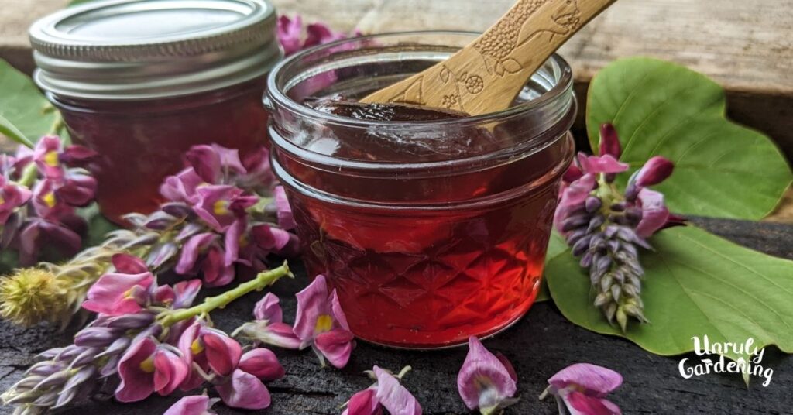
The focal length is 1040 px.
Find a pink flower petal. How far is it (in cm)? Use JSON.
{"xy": [587, 379], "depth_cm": 22.6}
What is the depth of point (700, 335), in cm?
24.5
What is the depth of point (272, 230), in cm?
27.4
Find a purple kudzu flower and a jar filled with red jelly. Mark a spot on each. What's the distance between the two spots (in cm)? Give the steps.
Purple kudzu flower: at (612, 224), depth ≈ 26.6 cm
Jar filled with red jelly: at (420, 189), depth ≈ 23.0 cm
Gap across the image ≈ 5.1 cm
Depth gap = 26.6 − 23.0 = 3.6 cm
Distance = √(gap across the image² + depth gap²) = √(5.1² + 3.6²) = 6.2 cm
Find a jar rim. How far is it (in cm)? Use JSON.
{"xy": [347, 121], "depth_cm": 22.9}
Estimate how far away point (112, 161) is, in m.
0.291
